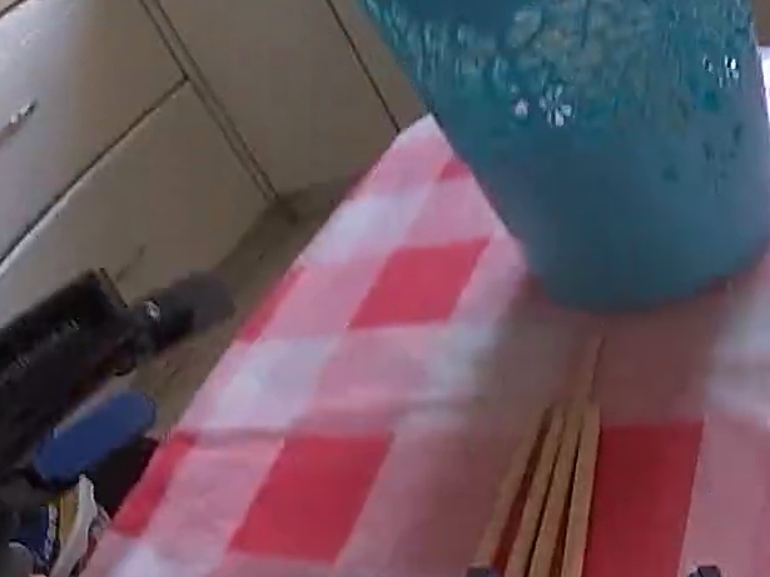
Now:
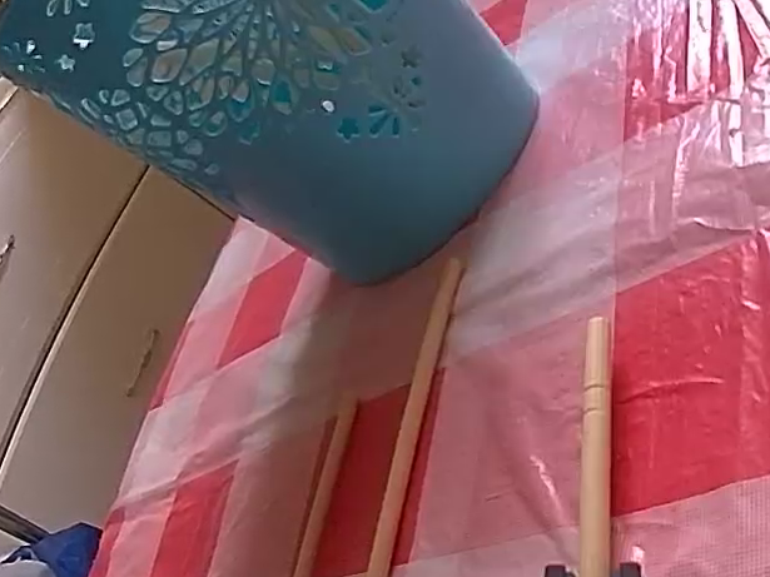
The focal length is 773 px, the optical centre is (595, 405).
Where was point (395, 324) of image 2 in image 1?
[628, 359]
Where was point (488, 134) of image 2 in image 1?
[751, 222]
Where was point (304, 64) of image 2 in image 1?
[663, 99]
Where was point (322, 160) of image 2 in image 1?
[631, 190]
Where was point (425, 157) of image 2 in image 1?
[708, 222]
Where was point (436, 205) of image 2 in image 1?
[695, 267]
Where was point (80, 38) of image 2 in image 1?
out of view
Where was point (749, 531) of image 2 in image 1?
out of view
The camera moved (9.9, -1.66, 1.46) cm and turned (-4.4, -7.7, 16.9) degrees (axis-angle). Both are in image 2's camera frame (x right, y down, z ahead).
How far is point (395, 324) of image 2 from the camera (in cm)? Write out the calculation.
In image 1: (628, 359)
Lens distortion: small
With the camera's turn undone = (628, 359) rotated by (4.4, 7.7, -16.9) degrees = (708, 276)
Parallax in x = 708 − 395 = 313 px
Pixels from centre = 708 − 595 = 113 px
Depth = (focal length × move right − pixels from centre × move ahead) / parallax = (773 × 9.9 − 113 × 1.46) / 313 = (7652.7 − 164.98) / 313 = 7487.72 / 313 = 23.9 cm
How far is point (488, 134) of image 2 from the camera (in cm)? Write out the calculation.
In image 1: (751, 222)
Lens distortion: too large to triangulate
Depth ≈ 23.1 cm
